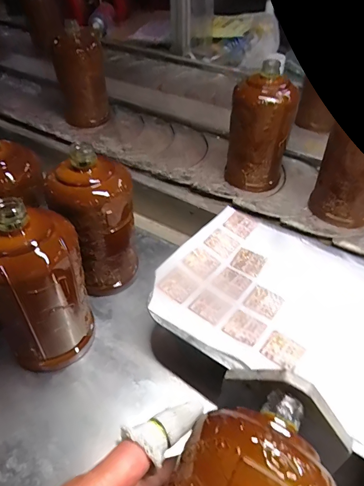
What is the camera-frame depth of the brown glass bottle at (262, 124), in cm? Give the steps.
Opposite edges: (273, 59), (247, 191)
Real size across the line of sight ≈ 20.8 cm
Size in the image = √((273 - 247)² + (191 - 59)²) = 135 px
Focal length ≈ 360 px
Distance = focal length × real size / size in the image = 360 × 20.8 / 135 = 55.5 cm
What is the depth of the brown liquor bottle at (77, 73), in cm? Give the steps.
Opposite edges: (72, 19), (85, 128)
Real size across the line of sight ≈ 21.9 cm
Size in the image = √((85 - 72)² + (128 - 19)²) = 110 px
Distance = focal length × real size / size in the image = 360 × 21.9 / 110 = 71.7 cm
